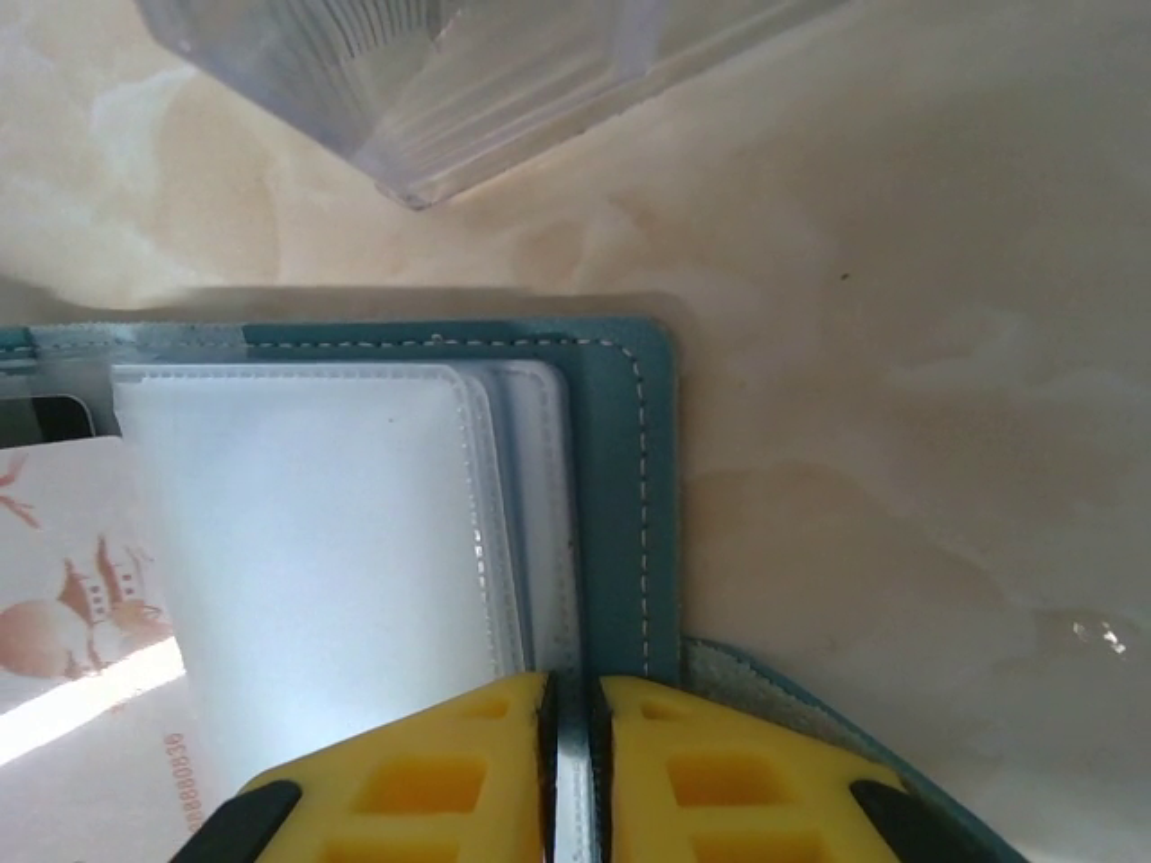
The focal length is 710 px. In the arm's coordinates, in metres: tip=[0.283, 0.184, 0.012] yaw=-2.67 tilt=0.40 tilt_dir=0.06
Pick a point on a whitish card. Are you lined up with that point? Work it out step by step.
Whitish card: at (72, 612)
Spot straight below the gripper: (580, 706)
Offset right in the picture: about -0.074 m
Offset up in the picture: about 0.006 m
Picture right, in the arm's axes = (cos(yaw), sin(yaw)) = (cos(-2.67), sin(-2.67)) = (-0.891, -0.454)
Picture up, in the arm's axes = (-sin(yaw), cos(yaw)) = (0.454, -0.891)
Move = offset right * picture right + offset up * picture up = -0.074 * (-0.891, -0.454) + 0.006 * (0.454, -0.891) = (0.069, 0.028) m
Goal = tip + move = (0.283, 0.184) + (0.069, 0.028) = (0.352, 0.212) m
Length of the move = sqrt(0.069^2 + 0.028^2) = 0.074 m
Lined up (within 0.02 m)? 0.074 >= 0.02, so no
